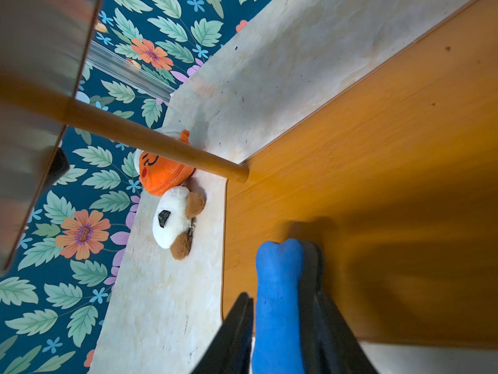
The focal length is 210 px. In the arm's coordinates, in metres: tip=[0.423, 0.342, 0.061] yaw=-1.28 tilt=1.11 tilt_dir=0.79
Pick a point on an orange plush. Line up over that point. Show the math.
Orange plush: at (161, 173)
Going straight down, the gripper lands at: (299, 302)
Offset right in the picture ≈ -0.214 m
Offset up in the picture ≈ 0.135 m
Picture right, in the arm's axes = (cos(yaw), sin(yaw)) = (cos(-1.28), sin(-1.28)) = (0.287, -0.958)
Picture up, in the arm's axes = (-sin(yaw), cos(yaw)) = (0.958, 0.287)
Move = offset right × picture right + offset up × picture up = -0.214 × (0.287, -0.958) + 0.135 × (0.958, 0.287) = (0.068, 0.244) m
Goal = tip + move = (0.423, 0.342) + (0.068, 0.244) = (0.491, 0.586) m
Distance to move = √(0.068² + 0.244²) = 0.253 m
Lined up to begin with (within 0.02 m)? 0.253 ≥ 0.02, so no
